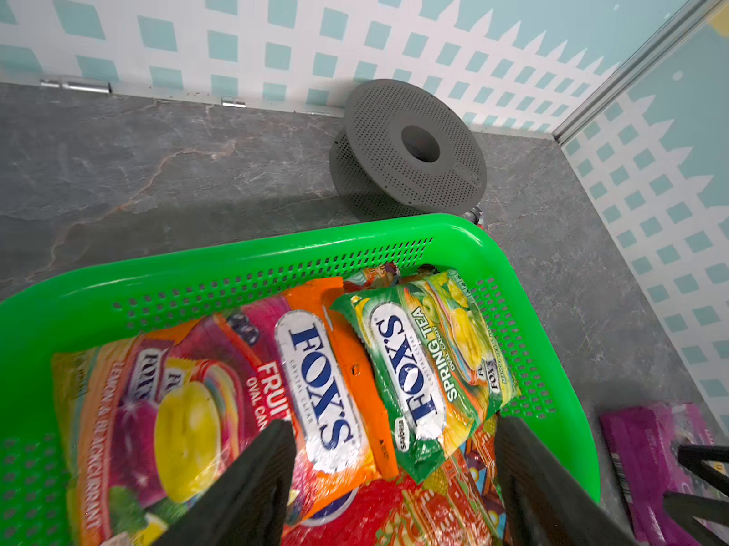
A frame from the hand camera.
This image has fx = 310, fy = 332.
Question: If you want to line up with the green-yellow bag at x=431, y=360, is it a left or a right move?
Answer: Right, no doubt.

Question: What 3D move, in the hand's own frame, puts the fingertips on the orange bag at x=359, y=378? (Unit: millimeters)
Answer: Go 21 millimeters left, 76 millimeters down and 97 millimeters forward.

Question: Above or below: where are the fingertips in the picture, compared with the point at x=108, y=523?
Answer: The fingertips appear above the point at x=108, y=523 in the picture.

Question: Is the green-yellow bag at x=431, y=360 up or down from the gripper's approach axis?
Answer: You'd move down.

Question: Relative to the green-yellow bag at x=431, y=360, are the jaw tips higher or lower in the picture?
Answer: The jaw tips are lower in the picture.

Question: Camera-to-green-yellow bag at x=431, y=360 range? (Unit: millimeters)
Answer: The depth is 240 millimeters.

